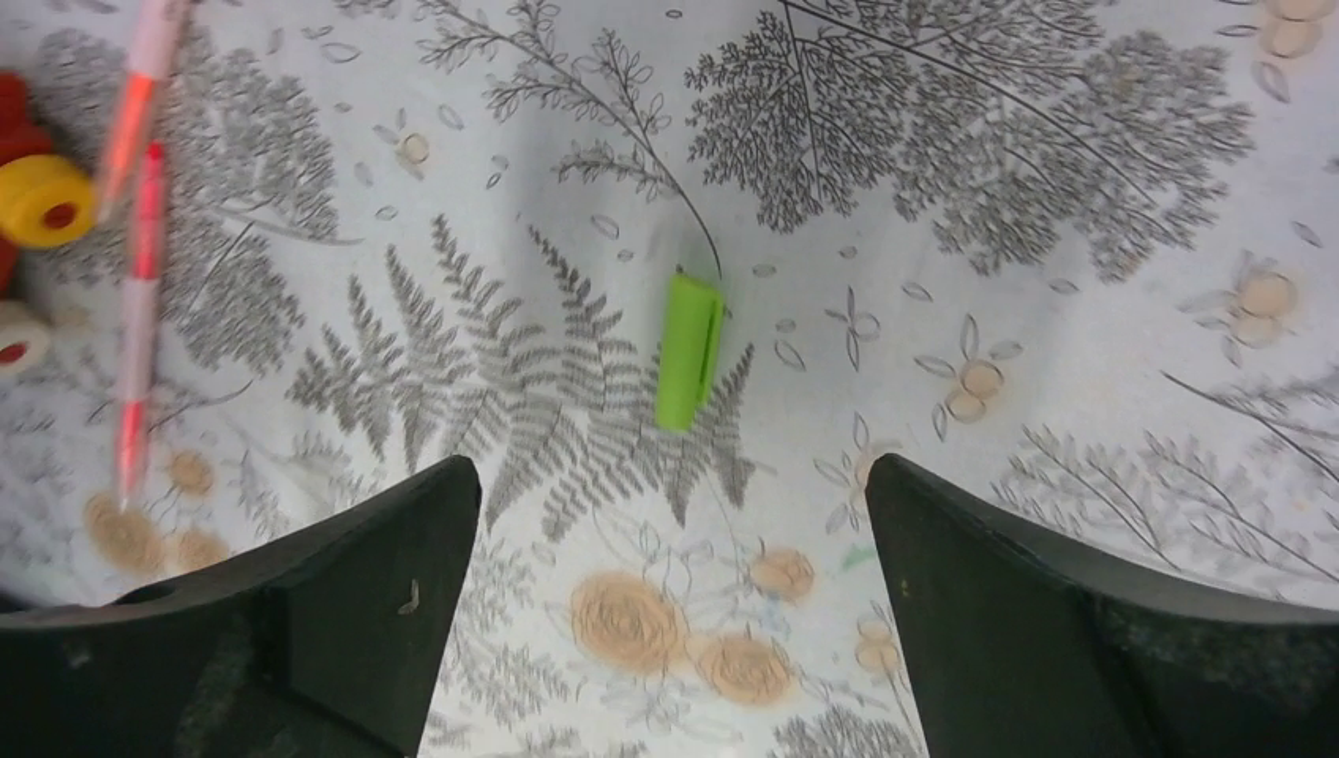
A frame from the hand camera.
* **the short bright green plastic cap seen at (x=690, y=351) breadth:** 1.5 cm
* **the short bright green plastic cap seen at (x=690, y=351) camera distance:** 18.1 cm
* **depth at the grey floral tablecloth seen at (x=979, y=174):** 15.6 cm
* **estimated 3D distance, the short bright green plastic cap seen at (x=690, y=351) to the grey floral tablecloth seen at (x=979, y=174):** 8.1 cm
